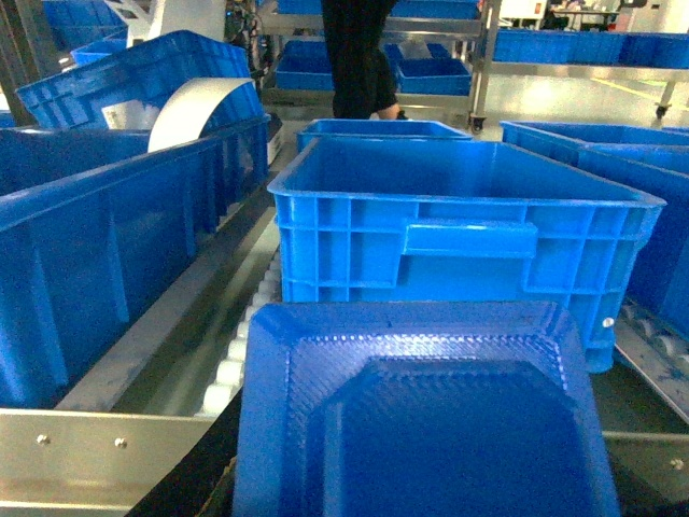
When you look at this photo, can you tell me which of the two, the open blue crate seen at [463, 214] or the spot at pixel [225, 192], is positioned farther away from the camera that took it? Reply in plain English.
The spot at pixel [225, 192] is further away.
